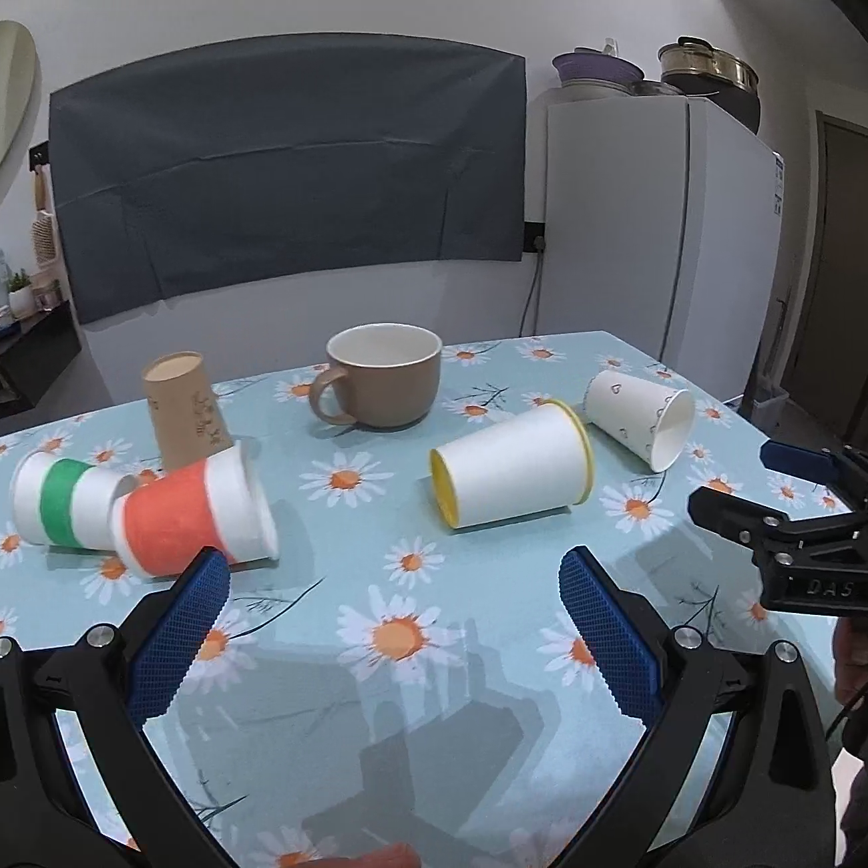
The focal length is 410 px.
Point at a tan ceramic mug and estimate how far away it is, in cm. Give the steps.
Position in the image: (384, 374)
Edges: (324, 371), (438, 379)
Size in the image = sqrt((438 - 324)^2 + (379 - 371)^2) = 114 px
Real size ≈ 9.5 cm
Depth = focal length * real size / size in the image = 410 * 9.5 / 114 = 34.2 cm
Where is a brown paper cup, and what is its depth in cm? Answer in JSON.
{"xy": [183, 408], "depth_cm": 28.1}
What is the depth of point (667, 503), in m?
0.27
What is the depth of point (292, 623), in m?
0.20
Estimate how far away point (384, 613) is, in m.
0.21
